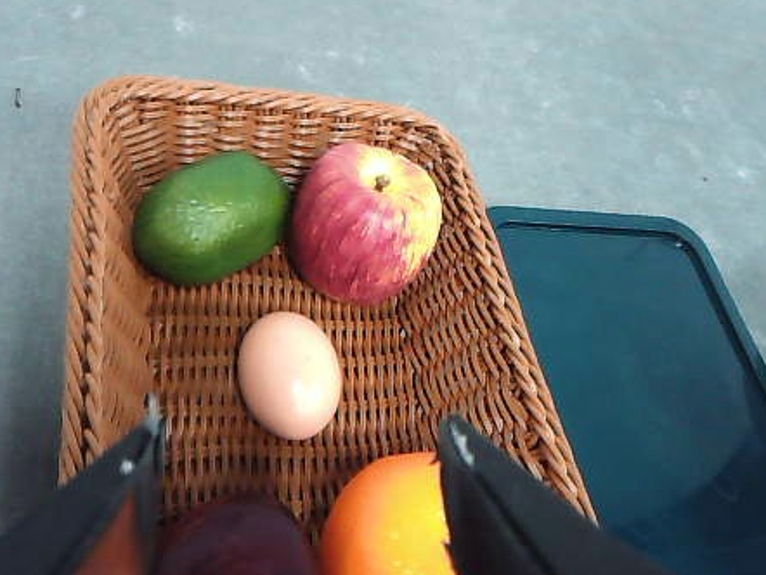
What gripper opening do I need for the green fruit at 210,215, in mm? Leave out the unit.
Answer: 52
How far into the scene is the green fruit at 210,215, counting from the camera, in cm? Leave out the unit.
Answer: 34.8
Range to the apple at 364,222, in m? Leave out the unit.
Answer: 0.351
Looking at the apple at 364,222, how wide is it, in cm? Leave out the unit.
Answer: 6.9
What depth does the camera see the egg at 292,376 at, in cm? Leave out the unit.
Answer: 32.8
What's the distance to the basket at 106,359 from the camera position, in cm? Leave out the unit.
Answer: 29.7
